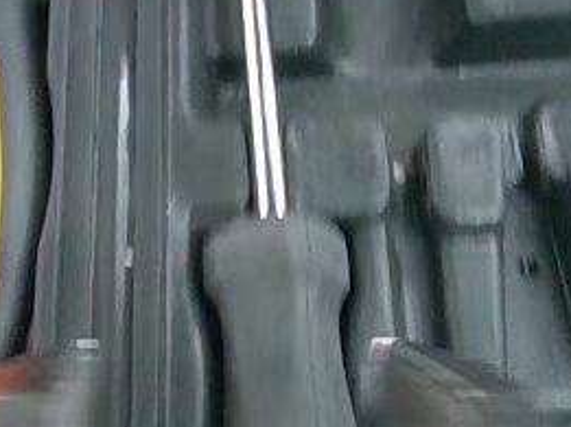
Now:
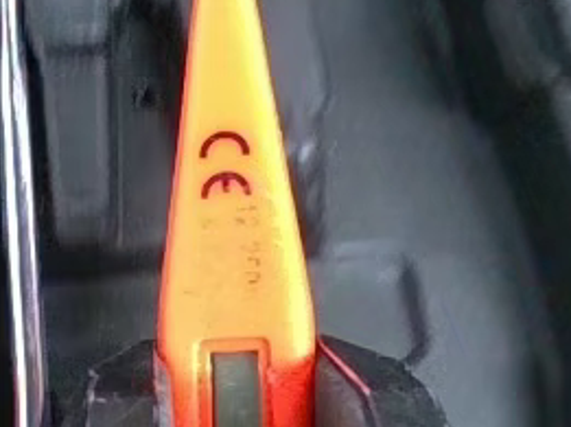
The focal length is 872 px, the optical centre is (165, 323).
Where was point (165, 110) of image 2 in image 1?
[548, 279]
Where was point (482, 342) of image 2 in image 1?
out of view
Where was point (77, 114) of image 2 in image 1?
[476, 288]
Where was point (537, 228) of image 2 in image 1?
out of view
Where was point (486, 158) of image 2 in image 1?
out of view
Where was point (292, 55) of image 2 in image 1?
out of view
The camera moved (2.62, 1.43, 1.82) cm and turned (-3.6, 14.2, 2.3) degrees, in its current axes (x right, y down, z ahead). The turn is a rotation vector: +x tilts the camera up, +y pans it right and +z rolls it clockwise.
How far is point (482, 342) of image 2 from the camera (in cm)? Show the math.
Same point in image 1: out of view, so can't triangulate
Depth by eye ≈ 13.4 cm
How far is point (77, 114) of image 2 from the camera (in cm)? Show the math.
Same point in image 1: (476, 288)
Lens distortion: small
Corrected for the turn = (476, 288) rotated by (3.6, -14.2, -2.3) degrees = (246, 228)
Shift in x = 246 - 77 = 169 px
Pixels from centre = 246 - 165 = 81 px
Depth = (focal length * move right - pixels from centre * move ahead) / shift = (872 * 2.62 - 81 * 1.82) / 169 = (2284.64 - 147.42) / 169 = 2137.22 / 169 = 12.6 cm
